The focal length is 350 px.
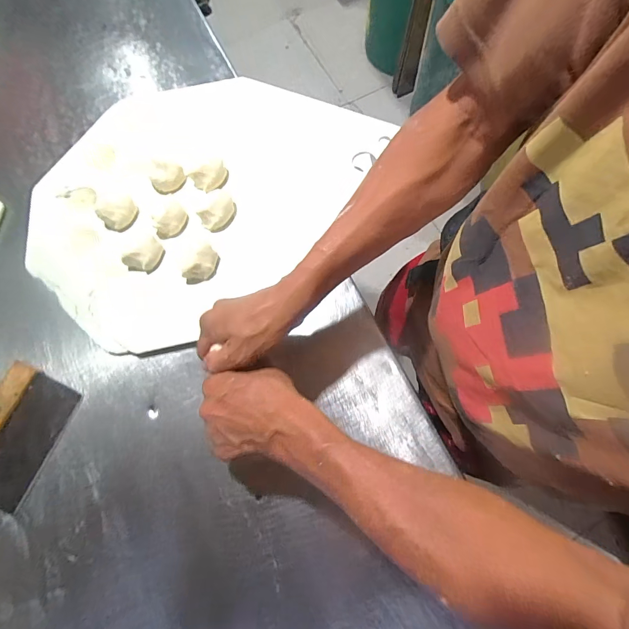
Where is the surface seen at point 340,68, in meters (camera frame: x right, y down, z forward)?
(0.113, -1.071, 1.539)

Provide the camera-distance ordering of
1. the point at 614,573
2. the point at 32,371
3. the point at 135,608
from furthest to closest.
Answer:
the point at 32,371 → the point at 135,608 → the point at 614,573

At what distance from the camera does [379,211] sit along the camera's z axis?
305 mm

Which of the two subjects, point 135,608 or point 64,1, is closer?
point 135,608

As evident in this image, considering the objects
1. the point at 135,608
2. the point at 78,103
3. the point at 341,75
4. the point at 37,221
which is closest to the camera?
the point at 135,608

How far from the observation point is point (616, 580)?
0.615ft

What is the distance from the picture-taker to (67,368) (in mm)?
429

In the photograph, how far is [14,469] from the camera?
0.403 metres

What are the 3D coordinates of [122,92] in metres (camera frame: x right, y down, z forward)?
(-0.302, -0.349, 0.555)

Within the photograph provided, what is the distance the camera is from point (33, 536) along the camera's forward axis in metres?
0.390

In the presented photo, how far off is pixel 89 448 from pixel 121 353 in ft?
0.375

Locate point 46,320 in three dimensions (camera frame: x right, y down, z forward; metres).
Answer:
(-0.336, 0.007, 0.443)

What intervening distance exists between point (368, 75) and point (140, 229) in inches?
58.73

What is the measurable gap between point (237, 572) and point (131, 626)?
12.0cm

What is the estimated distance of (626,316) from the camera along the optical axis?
188 millimetres

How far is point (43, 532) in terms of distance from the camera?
39.1 cm

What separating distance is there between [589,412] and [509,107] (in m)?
0.203

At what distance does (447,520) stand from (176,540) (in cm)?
30.7

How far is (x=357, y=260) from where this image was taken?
1.066 feet

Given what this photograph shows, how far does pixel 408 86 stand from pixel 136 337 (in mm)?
1509

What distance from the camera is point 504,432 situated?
29.1 centimetres

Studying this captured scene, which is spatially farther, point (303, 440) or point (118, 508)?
point (118, 508)

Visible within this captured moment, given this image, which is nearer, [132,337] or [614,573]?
[614,573]
